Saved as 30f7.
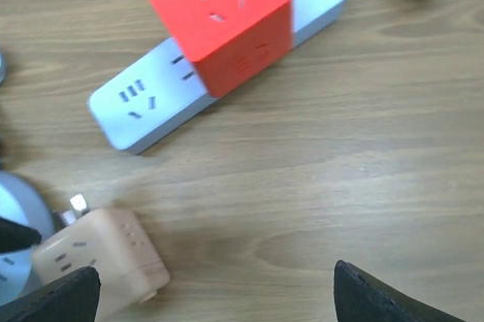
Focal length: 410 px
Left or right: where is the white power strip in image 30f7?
Left
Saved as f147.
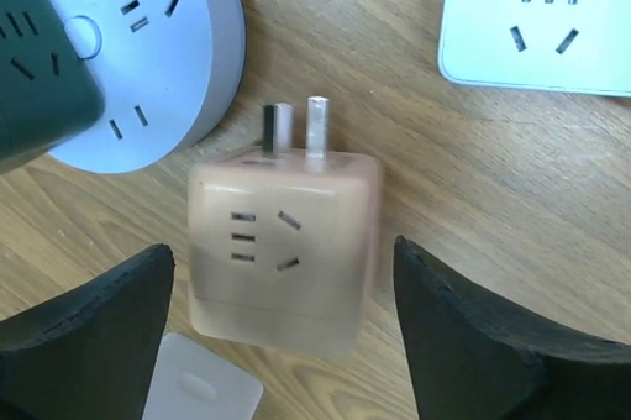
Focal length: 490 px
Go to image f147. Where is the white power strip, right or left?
Right
